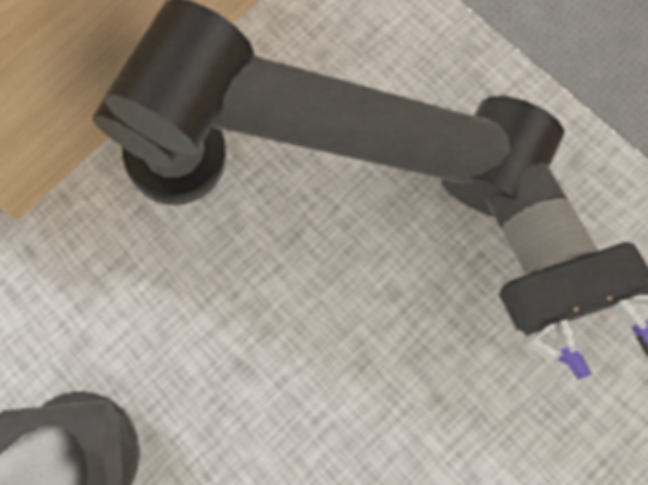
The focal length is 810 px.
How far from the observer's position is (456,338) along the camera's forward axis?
0.95 meters

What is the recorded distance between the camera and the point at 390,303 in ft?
3.12

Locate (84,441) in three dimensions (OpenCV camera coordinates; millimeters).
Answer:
(-219, 182, 735)

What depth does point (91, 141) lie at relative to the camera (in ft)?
3.03

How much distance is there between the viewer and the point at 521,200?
2.872 ft

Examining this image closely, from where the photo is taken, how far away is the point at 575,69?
1907 millimetres

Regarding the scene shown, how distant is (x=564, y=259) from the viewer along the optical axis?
85.6 cm

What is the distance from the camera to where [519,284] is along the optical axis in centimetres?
85.4

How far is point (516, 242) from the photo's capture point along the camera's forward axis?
0.88 meters

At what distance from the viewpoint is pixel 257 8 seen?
1.01 meters
